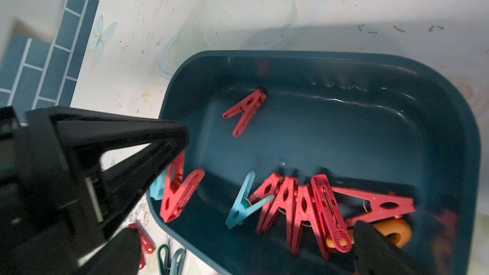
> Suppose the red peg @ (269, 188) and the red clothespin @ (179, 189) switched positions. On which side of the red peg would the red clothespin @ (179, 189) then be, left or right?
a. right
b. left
a
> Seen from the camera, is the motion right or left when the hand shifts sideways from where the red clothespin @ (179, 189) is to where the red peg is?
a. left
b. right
b
